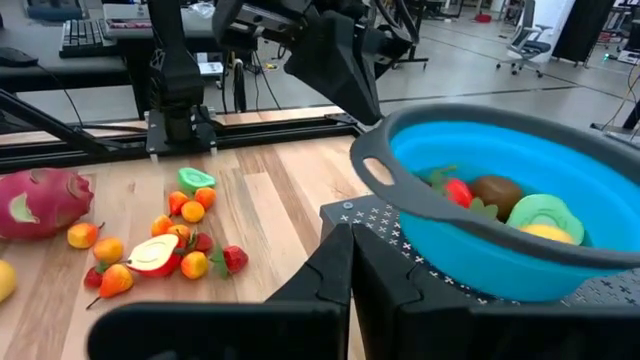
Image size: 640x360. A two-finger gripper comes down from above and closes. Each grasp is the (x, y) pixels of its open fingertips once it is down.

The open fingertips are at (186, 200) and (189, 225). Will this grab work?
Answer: Yes

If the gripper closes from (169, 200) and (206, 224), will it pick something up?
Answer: Yes

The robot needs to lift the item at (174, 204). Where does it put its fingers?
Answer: [[166, 205], [205, 220]]

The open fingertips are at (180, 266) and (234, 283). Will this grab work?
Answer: No

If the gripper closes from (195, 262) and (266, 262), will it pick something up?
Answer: No

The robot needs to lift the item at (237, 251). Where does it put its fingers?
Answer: [[214, 283], [246, 250]]

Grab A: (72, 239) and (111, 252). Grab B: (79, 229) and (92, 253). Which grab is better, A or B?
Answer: B

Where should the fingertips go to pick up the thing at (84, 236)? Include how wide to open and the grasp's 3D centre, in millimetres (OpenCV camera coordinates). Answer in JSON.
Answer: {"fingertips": [[64, 235], [107, 244]], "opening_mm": 62, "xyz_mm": [-302, 75, 416]}

